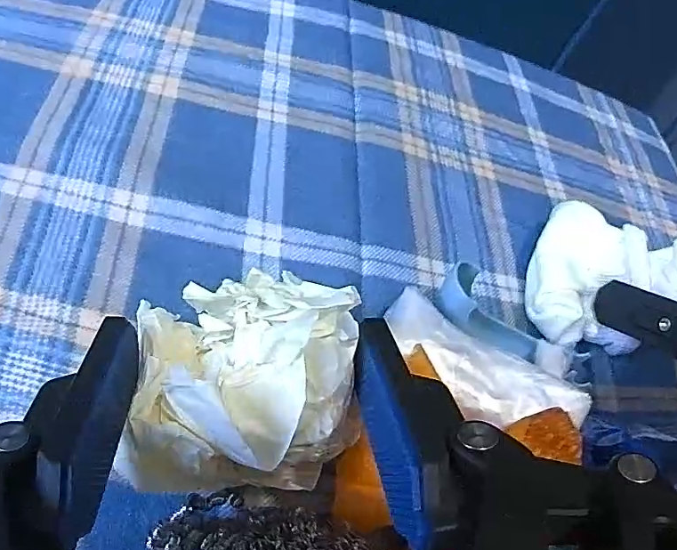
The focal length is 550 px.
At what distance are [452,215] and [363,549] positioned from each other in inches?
6.02

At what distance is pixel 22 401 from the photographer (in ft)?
0.433

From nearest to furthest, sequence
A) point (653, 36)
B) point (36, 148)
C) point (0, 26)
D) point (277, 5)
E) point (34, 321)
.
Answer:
point (34, 321) → point (36, 148) → point (0, 26) → point (277, 5) → point (653, 36)

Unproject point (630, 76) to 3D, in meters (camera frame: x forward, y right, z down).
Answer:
(0.691, 0.442, -0.266)

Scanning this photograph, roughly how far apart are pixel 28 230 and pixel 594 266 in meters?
0.211

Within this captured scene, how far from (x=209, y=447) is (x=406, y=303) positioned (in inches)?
3.47

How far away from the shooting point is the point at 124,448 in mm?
100

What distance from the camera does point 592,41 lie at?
24.01 inches

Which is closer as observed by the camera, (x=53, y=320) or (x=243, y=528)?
(x=243, y=528)

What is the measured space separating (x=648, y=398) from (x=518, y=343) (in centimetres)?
9.1

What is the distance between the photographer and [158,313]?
11.6cm

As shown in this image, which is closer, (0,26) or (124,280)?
(124,280)

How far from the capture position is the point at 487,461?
76 millimetres

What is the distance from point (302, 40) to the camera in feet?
0.852

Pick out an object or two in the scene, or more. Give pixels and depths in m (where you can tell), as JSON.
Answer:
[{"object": "orange wrapper", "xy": [364, 488], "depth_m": 0.145}, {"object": "crumpled cream plastic wad", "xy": [253, 381], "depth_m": 0.103}, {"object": "blue wrapper", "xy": [640, 448]}, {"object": "clear bag", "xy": [475, 372]}, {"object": "white wad", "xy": [591, 265], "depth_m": 0.209}]

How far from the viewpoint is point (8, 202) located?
157mm

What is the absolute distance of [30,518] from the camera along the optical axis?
6.1 centimetres

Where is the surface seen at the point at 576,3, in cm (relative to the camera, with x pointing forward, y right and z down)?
(54.7, 29.4, -30.1)
